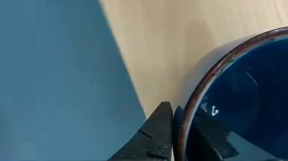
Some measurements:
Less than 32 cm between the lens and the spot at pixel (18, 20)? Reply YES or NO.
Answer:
YES
